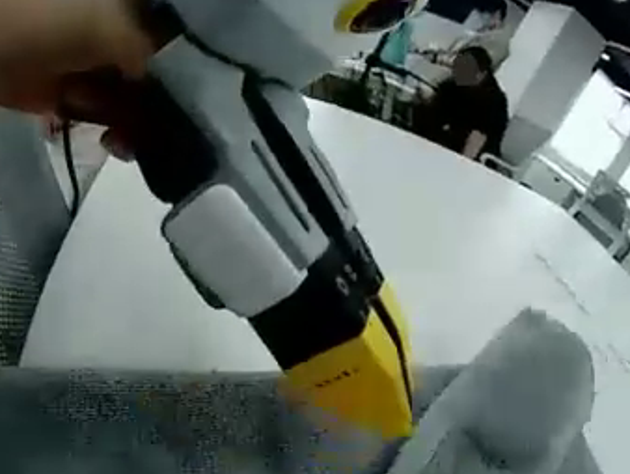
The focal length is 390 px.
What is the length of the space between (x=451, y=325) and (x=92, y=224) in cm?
26.8

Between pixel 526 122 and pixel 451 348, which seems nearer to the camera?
pixel 451 348

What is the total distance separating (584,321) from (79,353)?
519 millimetres

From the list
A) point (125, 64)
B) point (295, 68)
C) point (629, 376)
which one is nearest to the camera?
point (125, 64)

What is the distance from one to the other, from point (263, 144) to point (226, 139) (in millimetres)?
17

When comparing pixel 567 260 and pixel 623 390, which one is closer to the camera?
pixel 623 390

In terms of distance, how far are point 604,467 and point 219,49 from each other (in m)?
0.338

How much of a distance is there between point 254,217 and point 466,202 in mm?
567

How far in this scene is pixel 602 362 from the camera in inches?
13.19

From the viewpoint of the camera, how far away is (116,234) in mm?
235

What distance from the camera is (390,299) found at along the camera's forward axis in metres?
0.141

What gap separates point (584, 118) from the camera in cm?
450.3

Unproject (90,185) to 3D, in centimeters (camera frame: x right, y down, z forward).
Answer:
(-18.1, -5.1, 28.3)

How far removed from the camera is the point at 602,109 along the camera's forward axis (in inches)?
174.16

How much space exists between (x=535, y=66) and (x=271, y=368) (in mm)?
4449

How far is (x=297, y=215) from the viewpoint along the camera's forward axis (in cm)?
10.5

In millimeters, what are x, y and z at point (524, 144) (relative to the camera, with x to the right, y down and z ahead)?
(1274, -645, 2188)

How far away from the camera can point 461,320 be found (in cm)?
28.9

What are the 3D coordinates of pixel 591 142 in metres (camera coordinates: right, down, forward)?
(3.982, -1.670, 4.728)

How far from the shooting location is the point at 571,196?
267.8 cm

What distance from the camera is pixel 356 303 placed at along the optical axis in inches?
4.18

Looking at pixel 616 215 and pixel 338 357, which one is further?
pixel 616 215

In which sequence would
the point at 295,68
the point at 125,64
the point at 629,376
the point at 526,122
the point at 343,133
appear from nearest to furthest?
the point at 125,64
the point at 295,68
the point at 629,376
the point at 343,133
the point at 526,122
